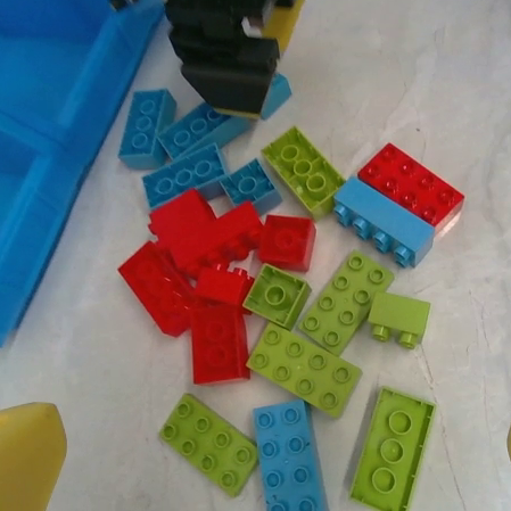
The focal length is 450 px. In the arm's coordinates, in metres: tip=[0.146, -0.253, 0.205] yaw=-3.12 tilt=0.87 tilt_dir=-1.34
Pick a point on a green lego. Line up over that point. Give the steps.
Green lego: at (301, 367)
Where the gripper would land: (363, 433)
Offset right in the image ≈ -0.032 m
Offset up in the image ≈ 0.038 m
Image right, in the arm's axes = (cos(yaw), sin(yaw)) = (cos(-3.12), sin(-3.12)) = (-1.000, -0.022)
Image up, in the arm's axes = (-sin(yaw), cos(yaw)) = (0.022, -1.000)
Move = offset right × image right + offset up × image up = -0.032 × (-1.000, -0.022) + 0.038 × (0.022, -1.000) = (0.033, -0.037) m
Target = tip + move = (0.146, -0.253) + (0.033, -0.037) = (0.179, -0.290) m
Distance to move = √(0.033² + (-0.037)²) = 0.050 m
Lined up before moving (within 0.02 m)? 0.050 ≥ 0.02, so no
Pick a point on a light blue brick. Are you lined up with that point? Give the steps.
Light blue brick: at (396, 230)
Where the gripper would land: (363, 433)
Offset right in the image ≈ 0.030 m
Offset up in the image ≈ 0.113 m
Image right, in the arm's axes = (cos(yaw), sin(yaw)) = (cos(-3.12), sin(-3.12)) = (-1.000, -0.022)
Image up, in the arm's axes = (-sin(yaw), cos(yaw)) = (0.022, -1.000)
Move = offset right × image right + offset up × image up = 0.030 × (-1.000, -0.022) + 0.113 × (0.022, -1.000) = (-0.028, -0.114) m
Target = tip + move = (0.146, -0.253) + (-0.028, -0.114) = (0.118, -0.367) m
Distance to move = √((-0.028)² + (-0.114)²) = 0.117 m
Lined up (within 0.02 m)? 0.117 ≥ 0.02, so no
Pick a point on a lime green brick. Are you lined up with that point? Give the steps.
Lime green brick: at (340, 307)
Where the gripper would land: (363, 433)
Offset right in the image ≈ -0.008 m
Offset up in the image ≈ 0.074 m
Image right, in the arm's axes = (cos(yaw), sin(yaw)) = (cos(-3.12), sin(-3.12)) = (-1.000, -0.022)
Image up, in the arm's axes = (-sin(yaw), cos(yaw)) = (0.022, -1.000)
Move = offset right × image right + offset up × image up = -0.008 × (-1.000, -0.022) + 0.074 × (0.022, -1.000) = (0.010, -0.074) m
Target = tip + move = (0.146, -0.253) + (0.010, -0.074) = (0.156, -0.327) m
Distance to move = √(0.010² + (-0.074)²) = 0.075 m
Lined up (within 0.02 m)? 0.075 ≥ 0.02, so no
